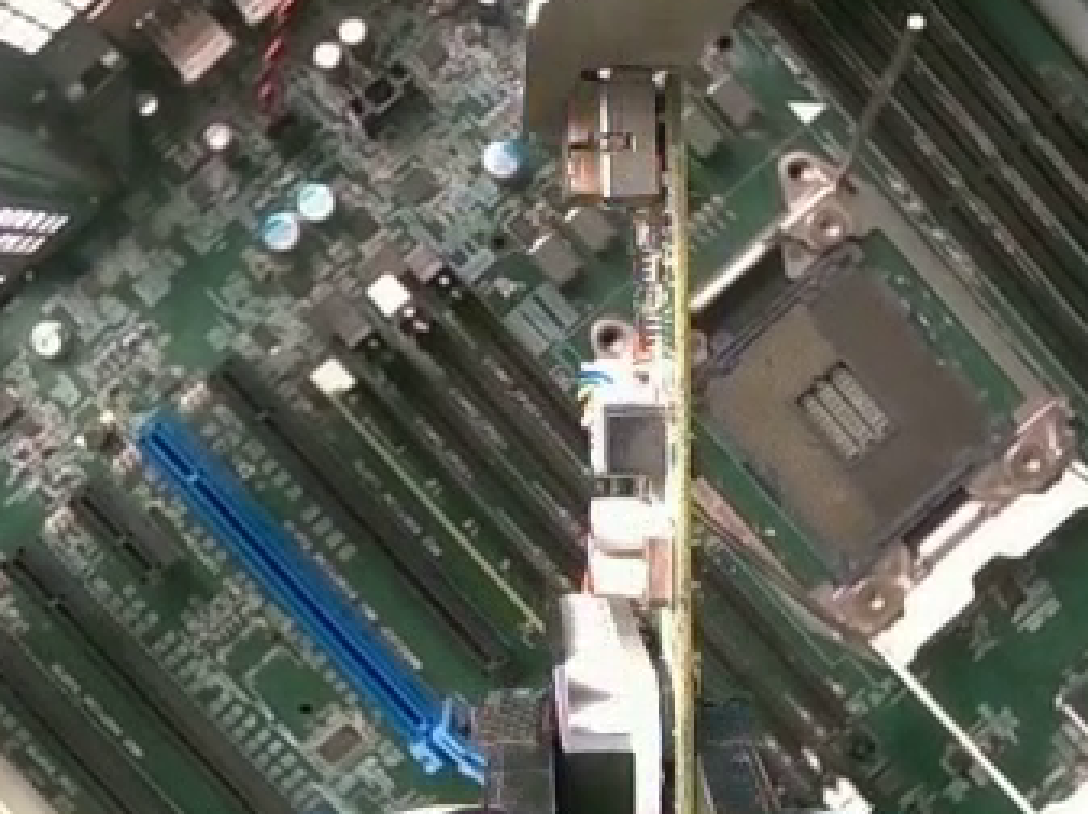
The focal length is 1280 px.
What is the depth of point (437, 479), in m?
0.280
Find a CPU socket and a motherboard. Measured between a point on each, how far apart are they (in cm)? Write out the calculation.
CPU socket: pixel (860, 411), depth: about 28.5 cm
Motherboard: pixel (292, 369), depth: about 28.2 cm
Gap across the image: about 12.7 cm
Depth gap = 28.5 - 28.2 = 0.3 cm
Distance = sqrt(gap across the image^2 + depth gap^2) = sqrt(12.7^2 + 0.3^2) = 12.7 cm
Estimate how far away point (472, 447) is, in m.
0.280
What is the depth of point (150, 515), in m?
0.282
